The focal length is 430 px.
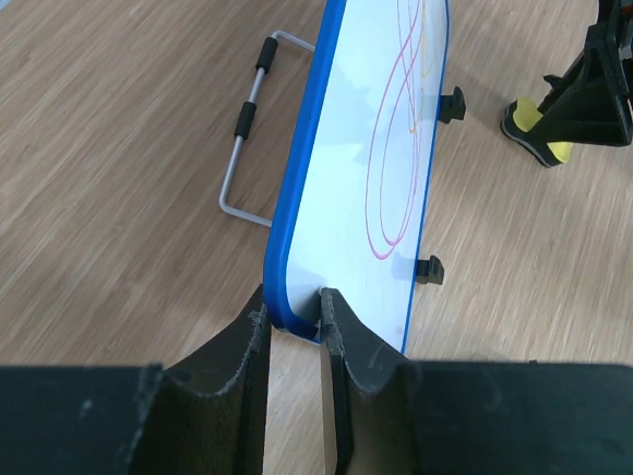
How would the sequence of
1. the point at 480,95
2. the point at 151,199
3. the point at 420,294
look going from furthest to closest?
the point at 480,95 > the point at 420,294 > the point at 151,199

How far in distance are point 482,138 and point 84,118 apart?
1.071 feet

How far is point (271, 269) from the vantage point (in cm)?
12.0

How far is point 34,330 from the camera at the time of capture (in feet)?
0.776

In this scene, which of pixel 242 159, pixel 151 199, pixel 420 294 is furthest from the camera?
pixel 420 294

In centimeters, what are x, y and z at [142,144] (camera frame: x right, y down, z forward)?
(-11.5, -6.1, 28.0)

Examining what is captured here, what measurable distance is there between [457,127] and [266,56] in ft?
0.593

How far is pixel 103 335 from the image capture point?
24.9 cm

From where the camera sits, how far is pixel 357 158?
0.173 meters

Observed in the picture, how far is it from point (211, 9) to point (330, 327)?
0.300 meters

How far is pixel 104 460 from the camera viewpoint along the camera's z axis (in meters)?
0.029

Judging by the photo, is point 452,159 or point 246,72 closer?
point 246,72

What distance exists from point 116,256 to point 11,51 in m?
0.144

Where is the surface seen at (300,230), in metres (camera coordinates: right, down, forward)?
(-0.005, -0.002, 0.130)

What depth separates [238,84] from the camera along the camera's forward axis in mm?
315

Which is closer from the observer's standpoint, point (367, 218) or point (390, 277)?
point (367, 218)

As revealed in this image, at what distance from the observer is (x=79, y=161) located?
0.866 ft

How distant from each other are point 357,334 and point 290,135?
24.6cm

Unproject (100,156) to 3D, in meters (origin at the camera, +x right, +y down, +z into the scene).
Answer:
(-0.137, -0.051, 0.269)

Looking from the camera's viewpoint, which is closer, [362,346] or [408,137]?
[362,346]

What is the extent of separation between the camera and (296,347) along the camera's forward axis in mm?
291

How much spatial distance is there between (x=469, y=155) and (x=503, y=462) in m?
0.386

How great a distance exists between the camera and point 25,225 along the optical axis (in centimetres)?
24.6
